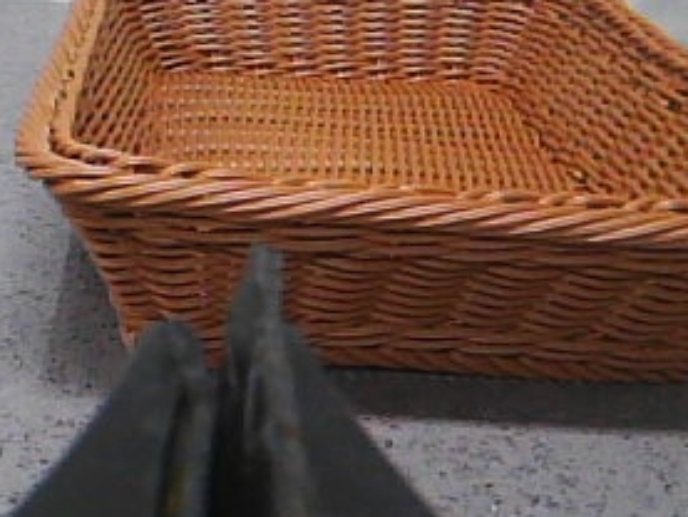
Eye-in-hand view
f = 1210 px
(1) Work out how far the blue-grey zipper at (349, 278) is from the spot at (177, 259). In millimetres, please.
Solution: The camera can't see the blue-grey zipper from here.
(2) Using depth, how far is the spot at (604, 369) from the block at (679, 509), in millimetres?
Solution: No block in view, so I can't say.
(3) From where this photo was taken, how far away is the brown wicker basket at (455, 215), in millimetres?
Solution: 302 mm
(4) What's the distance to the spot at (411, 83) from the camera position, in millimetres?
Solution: 607 mm
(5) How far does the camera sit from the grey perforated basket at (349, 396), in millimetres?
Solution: I don't see a grey perforated basket.
